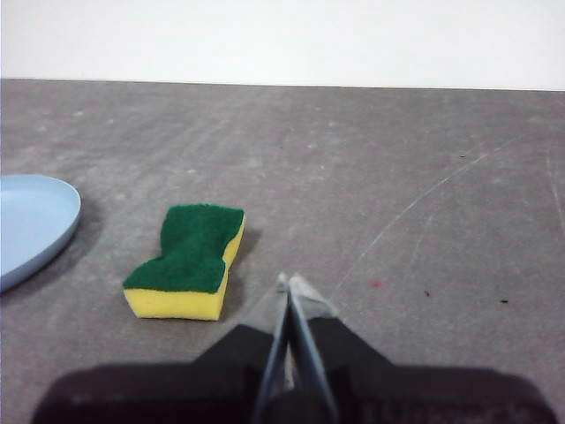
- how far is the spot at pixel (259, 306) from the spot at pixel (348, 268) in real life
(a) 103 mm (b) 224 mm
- (b)
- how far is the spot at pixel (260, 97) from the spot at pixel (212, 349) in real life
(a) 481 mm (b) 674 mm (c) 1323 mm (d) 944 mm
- (b)
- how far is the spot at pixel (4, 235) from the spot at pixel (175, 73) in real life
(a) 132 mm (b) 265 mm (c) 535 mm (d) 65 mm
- (c)
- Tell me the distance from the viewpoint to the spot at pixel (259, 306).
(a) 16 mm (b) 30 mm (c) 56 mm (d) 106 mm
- (d)
